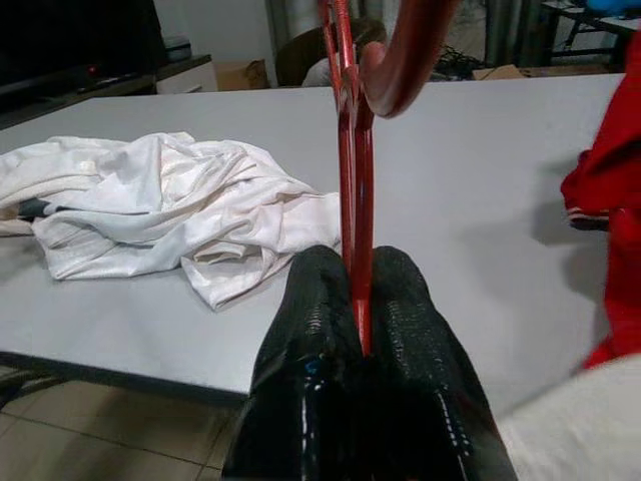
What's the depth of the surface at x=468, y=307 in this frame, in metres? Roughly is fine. That's 0.25 m.
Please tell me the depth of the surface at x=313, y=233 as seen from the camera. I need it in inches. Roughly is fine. Roughly 12 in from the viewpoint.
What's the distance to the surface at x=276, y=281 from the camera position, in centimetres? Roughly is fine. Roughly 28 cm.
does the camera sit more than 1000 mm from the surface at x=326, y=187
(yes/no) No.
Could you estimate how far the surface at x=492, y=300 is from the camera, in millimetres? 250 mm from the camera.
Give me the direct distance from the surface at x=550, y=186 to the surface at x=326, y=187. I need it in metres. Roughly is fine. Straight line: 0.21 m.
